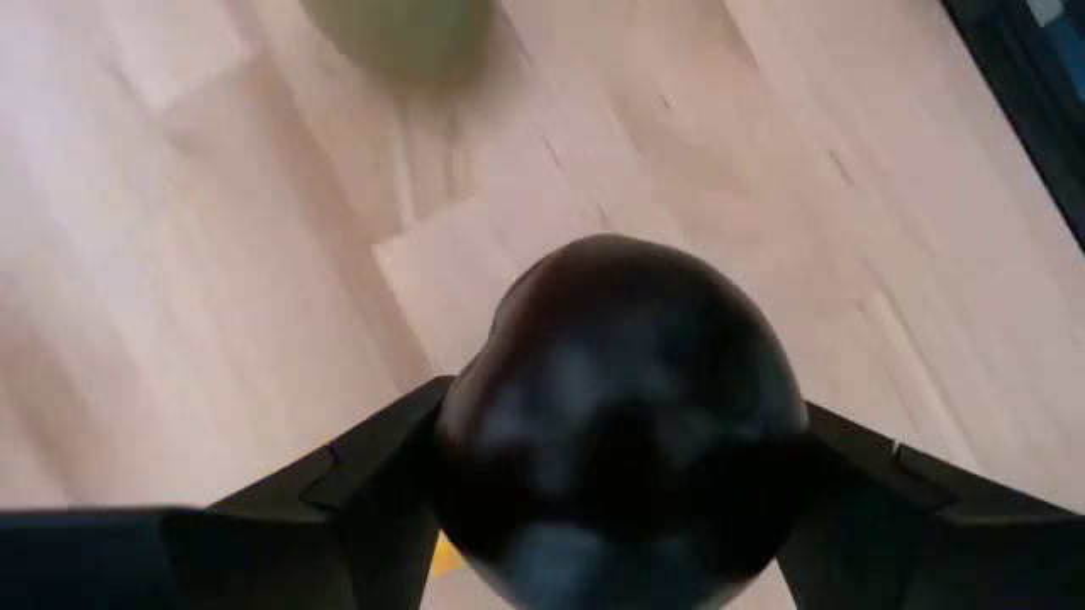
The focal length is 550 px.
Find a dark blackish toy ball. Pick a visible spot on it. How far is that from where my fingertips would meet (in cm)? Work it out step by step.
Where the fingertips would meet: at (597, 406), depth ≈ 11.0 cm
Dark blackish toy ball: at (623, 422), depth ≈ 6.9 cm
Ahead = object depth - fingertip depth = 6.9 - 11.0 = -4.1 cm
Right of the fingertips ≈ 0.0 cm
Down from the fingertips ≈ -0.5 cm
Total distance = √(ahead² + right² + down²) = √((-4.1)² + 0.0² + (-0.5)²) = 4.1 cm
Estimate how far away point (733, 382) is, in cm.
7.1
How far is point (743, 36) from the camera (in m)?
0.175
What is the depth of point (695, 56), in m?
0.176
